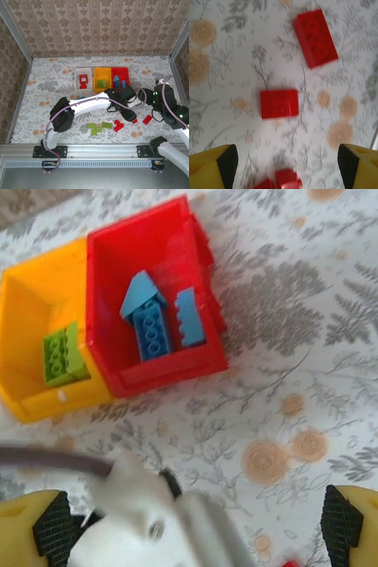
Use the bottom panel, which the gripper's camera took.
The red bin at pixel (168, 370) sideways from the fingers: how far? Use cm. Left by 2.1 centimetres.
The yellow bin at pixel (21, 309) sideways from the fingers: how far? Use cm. Left by 19.9 centimetres.
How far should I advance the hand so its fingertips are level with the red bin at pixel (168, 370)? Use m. Approximately 0.273 metres.
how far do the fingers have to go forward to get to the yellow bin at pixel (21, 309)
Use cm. Approximately 38.9 centimetres.
